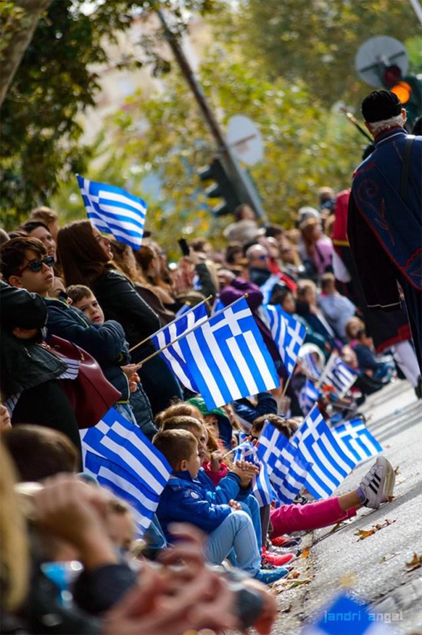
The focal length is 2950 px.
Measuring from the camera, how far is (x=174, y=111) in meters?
70.3

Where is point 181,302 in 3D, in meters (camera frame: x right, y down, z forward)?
(-0.22, -0.11, 21.92)

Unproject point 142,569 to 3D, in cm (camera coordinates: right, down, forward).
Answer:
(-16, 60, 707)

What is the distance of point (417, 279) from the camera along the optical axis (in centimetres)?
1536

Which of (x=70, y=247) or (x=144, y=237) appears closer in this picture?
(x=70, y=247)

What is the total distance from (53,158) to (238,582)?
28.4 m

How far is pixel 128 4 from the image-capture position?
32.7m

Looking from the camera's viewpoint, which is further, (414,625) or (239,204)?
(239,204)

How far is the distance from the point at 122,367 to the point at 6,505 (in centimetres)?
901

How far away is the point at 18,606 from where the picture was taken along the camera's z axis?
21.3 ft

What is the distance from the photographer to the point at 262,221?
158 ft

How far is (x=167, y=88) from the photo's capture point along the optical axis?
238 ft

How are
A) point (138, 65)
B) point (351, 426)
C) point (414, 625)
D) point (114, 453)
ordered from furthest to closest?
point (138, 65) → point (351, 426) → point (114, 453) → point (414, 625)

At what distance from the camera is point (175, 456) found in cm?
1414

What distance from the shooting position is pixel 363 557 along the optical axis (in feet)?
43.8

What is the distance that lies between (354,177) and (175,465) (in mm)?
2442

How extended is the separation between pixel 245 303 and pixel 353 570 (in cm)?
442

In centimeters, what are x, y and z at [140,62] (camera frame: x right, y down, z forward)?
(-83, -299, 3462)

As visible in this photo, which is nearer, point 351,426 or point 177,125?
point 351,426

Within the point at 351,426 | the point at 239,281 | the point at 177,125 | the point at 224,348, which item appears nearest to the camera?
the point at 224,348

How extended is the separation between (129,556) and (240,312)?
356 inches

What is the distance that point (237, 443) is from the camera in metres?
18.2

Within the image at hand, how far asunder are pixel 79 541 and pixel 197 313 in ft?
39.2
